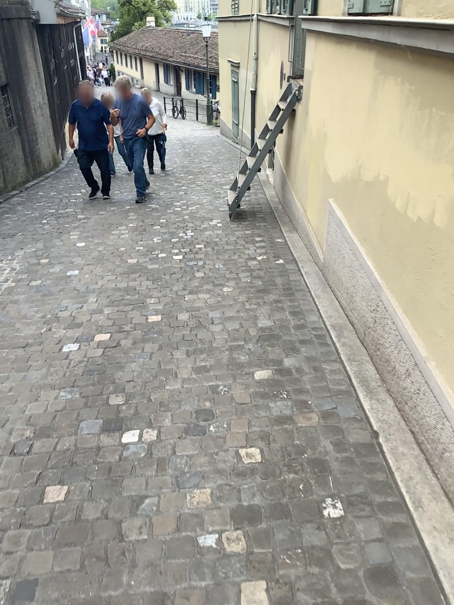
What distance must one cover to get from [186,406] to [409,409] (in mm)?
1020

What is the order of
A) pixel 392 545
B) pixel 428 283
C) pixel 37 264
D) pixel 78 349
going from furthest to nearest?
pixel 37 264, pixel 78 349, pixel 428 283, pixel 392 545

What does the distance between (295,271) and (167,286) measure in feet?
3.41

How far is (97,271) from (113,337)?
131cm

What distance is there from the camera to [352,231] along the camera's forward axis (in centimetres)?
298

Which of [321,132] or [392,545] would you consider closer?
[392,545]

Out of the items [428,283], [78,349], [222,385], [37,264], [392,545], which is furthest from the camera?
[37,264]

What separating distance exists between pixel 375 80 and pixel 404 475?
1.85 metres

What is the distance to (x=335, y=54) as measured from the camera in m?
3.38

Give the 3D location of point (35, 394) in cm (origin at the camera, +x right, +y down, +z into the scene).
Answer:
(-98, 51, 259)

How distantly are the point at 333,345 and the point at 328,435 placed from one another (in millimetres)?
793

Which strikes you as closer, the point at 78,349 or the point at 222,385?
the point at 222,385

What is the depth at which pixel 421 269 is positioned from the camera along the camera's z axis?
2.00 metres

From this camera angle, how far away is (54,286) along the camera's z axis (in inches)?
158

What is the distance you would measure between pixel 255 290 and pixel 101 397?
157 cm

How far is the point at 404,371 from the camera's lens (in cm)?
204

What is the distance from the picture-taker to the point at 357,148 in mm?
2881

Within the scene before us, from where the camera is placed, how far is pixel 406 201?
2.12 meters

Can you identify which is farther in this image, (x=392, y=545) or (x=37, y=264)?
(x=37, y=264)

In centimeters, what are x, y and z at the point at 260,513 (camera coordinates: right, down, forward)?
(12, 77, 180)

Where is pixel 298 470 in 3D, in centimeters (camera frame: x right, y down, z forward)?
(28, 69, 199)

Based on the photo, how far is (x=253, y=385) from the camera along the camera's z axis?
2.58 m

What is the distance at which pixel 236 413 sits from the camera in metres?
2.37
